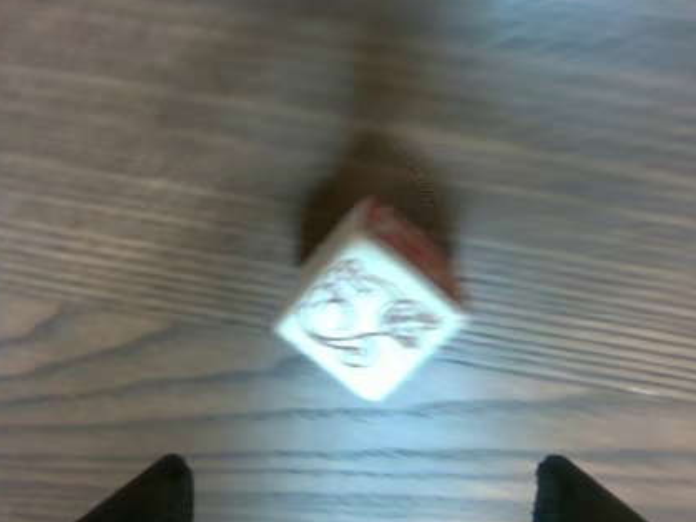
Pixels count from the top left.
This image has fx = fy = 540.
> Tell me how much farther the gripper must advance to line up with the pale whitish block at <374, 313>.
The pale whitish block at <374, 313> lies ahead of the gripper tips, along the gripper axis, by 30 mm.
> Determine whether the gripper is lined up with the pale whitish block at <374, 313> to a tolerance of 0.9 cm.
No.
